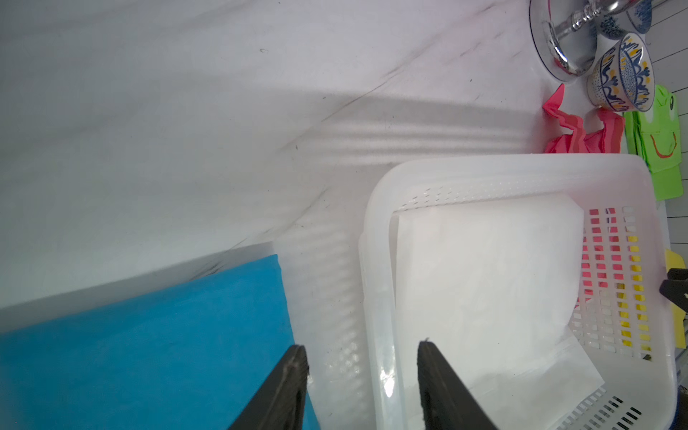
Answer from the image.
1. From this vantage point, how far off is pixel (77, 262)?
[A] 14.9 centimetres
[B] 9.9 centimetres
A
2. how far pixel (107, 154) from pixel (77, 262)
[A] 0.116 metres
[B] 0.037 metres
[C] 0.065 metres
C
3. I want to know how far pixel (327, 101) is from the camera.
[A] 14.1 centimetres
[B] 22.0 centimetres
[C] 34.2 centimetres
B
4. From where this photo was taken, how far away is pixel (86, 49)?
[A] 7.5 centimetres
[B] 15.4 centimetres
B
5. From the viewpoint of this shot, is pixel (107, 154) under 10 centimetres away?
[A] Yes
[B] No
B
